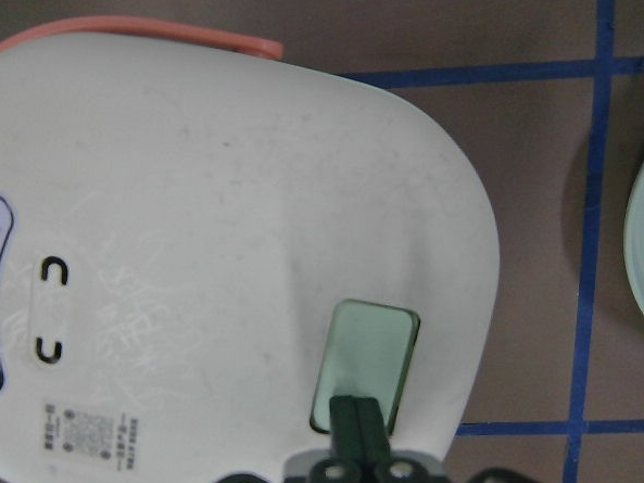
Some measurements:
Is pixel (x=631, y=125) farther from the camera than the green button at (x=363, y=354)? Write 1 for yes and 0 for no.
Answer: 1
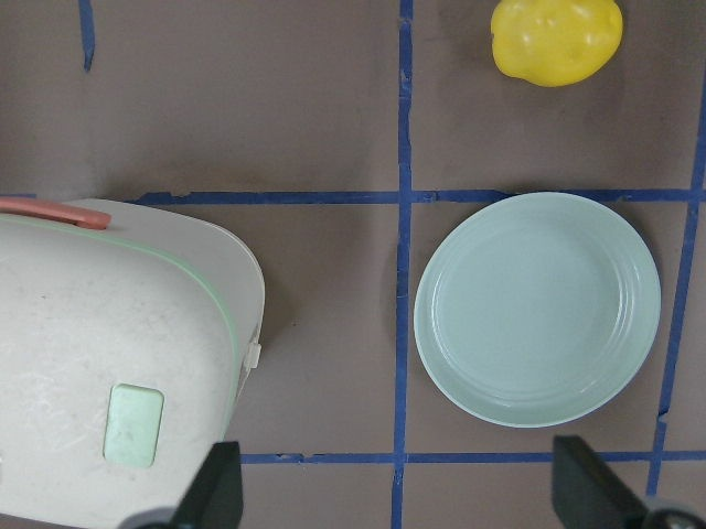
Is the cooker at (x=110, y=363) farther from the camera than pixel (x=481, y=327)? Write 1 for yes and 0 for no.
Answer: 0
